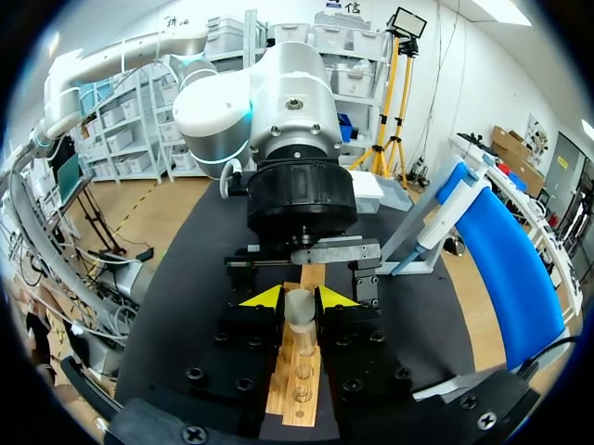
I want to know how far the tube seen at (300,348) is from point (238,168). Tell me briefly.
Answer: ~21.9cm
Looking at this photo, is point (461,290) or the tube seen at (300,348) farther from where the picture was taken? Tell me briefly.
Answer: The more distant is point (461,290).
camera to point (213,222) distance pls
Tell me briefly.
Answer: About 48.4cm from the camera.
